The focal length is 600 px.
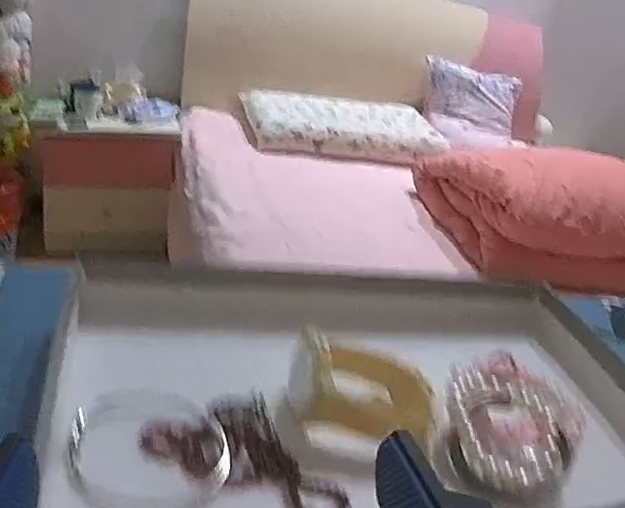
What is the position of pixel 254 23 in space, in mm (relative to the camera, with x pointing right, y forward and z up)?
(-185, 2050, 840)

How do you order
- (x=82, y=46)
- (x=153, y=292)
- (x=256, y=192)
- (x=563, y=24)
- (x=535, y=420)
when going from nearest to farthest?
(x=535, y=420) → (x=153, y=292) → (x=256, y=192) → (x=82, y=46) → (x=563, y=24)

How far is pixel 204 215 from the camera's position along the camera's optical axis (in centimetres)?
136.0

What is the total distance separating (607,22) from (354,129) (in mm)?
1593

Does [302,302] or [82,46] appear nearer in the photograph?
[302,302]

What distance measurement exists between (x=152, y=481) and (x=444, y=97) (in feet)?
7.188

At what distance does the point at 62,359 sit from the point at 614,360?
326 millimetres

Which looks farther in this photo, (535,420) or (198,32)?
(198,32)

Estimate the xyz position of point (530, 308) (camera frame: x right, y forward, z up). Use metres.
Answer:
(0.164, 0.421, -0.037)

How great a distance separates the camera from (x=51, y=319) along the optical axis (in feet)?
1.081

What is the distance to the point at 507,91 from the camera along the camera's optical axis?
2.294 metres

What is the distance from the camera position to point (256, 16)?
2.045m

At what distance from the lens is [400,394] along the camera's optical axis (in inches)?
12.04

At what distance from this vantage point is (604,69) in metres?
2.540

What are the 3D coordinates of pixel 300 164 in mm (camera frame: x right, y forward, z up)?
(-32, 1761, 267)

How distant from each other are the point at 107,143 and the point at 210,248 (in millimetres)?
830

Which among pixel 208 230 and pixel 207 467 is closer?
pixel 207 467

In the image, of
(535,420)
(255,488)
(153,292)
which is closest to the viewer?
(255,488)

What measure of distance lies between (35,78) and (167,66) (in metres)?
0.501

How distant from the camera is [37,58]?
194.1 centimetres

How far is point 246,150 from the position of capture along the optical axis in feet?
5.872

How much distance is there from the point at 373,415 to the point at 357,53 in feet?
6.858

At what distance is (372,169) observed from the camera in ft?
5.989
